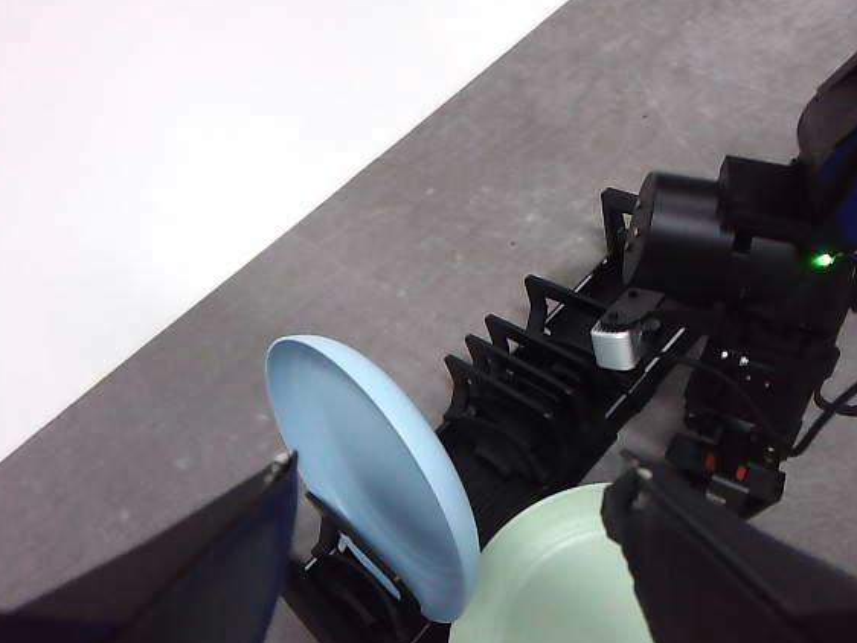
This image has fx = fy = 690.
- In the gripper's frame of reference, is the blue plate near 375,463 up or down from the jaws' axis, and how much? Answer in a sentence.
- The gripper's vertical error to the blue plate near 375,463, expressed in its own frame, is 0.172 metres down.
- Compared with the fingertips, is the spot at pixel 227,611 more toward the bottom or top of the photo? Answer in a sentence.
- The spot at pixel 227,611 is closer to the bottom edge than the fingertips.
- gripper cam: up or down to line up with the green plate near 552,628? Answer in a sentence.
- To point right at the green plate near 552,628, the image-frame shift for the gripper is down.
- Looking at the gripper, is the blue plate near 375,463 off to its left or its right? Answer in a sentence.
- To center on the blue plate near 375,463, the arm must translate left.
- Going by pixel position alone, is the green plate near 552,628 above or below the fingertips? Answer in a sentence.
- The green plate near 552,628 appears below the fingertips in the shot.
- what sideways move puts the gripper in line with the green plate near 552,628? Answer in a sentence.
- The horizontal offset in the image from the tool tip to the green plate near 552,628 is 0.059 metres to the right.
